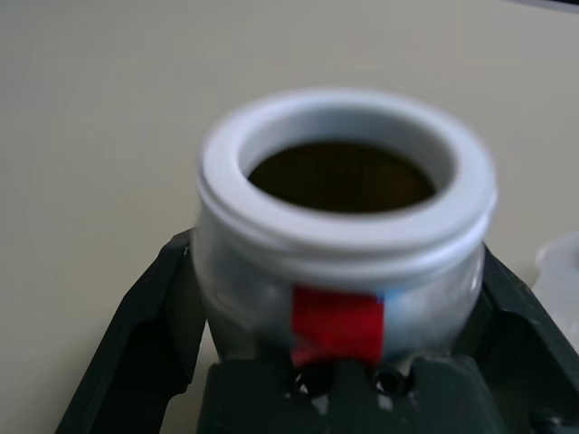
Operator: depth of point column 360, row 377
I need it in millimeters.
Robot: Depth: 60 millimeters.
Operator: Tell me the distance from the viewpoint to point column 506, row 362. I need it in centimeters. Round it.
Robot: Somewhere near 8 centimeters.
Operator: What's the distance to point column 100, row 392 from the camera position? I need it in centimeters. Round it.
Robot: Close to 6 centimeters.
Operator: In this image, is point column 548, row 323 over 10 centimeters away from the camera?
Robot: no
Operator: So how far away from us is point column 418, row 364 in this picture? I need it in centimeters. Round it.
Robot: Somewhere near 6 centimeters.
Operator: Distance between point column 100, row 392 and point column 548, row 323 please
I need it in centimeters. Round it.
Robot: 9 centimeters
